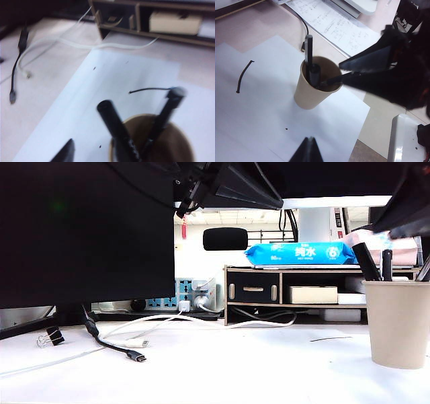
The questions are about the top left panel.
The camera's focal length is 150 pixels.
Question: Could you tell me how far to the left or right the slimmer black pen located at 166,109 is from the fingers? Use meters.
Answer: right by 0.059

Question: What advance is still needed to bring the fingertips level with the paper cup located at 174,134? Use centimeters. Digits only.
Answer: 4.2

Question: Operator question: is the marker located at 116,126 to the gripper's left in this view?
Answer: nope

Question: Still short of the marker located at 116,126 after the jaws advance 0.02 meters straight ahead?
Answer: yep

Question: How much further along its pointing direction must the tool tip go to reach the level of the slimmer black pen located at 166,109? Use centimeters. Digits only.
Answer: 4.3

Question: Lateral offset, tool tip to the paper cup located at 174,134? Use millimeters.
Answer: right by 74

